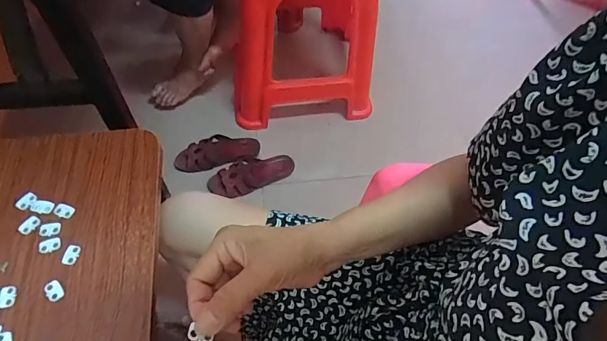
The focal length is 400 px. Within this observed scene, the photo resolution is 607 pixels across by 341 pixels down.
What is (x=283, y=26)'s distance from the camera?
141.6cm

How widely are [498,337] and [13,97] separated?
1.992ft

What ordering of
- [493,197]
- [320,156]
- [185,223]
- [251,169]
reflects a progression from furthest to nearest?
[320,156] → [251,169] → [185,223] → [493,197]

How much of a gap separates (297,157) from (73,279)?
90.3 centimetres

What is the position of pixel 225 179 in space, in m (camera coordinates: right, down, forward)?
(-0.198, 0.024, 1.006)

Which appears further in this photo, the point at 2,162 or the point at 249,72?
the point at 249,72

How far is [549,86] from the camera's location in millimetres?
275

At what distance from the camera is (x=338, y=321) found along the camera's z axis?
47.6 cm

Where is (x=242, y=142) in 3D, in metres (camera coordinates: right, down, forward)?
(-0.167, -0.078, 1.090)

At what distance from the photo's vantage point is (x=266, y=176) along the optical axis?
3.342 feet

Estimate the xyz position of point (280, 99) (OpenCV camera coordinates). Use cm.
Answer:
(-6.3, -19.7, 109.2)

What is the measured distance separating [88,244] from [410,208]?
1.027 feet

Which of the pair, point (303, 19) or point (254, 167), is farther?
point (303, 19)

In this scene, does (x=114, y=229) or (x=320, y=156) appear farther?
(x=320, y=156)

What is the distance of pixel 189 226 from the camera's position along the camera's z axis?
534 millimetres

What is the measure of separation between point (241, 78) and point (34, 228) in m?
0.789

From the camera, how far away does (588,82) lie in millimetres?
242

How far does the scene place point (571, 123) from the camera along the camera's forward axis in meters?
0.269

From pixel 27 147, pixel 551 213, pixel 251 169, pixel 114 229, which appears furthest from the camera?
pixel 251 169

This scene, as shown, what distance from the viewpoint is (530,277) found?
22.4cm

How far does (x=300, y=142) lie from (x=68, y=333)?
91.2 cm

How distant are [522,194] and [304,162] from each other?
3.331 feet

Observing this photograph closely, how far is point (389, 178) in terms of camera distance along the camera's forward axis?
495mm
